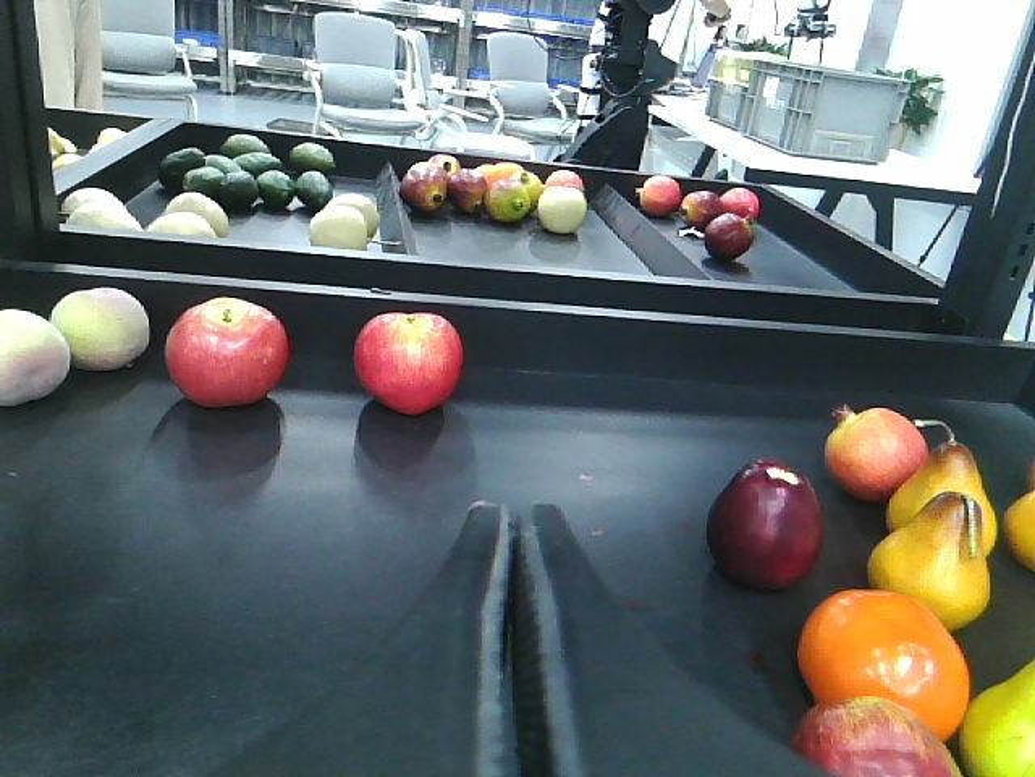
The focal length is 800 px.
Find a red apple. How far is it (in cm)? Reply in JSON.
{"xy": [227, 352], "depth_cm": 66.1}
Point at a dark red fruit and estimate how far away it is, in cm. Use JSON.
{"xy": [767, 522], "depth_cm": 53.4}
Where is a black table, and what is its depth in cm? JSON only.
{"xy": [291, 534], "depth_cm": 55.6}
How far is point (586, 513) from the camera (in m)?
0.627
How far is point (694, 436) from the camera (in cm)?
76.9
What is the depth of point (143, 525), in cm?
54.6
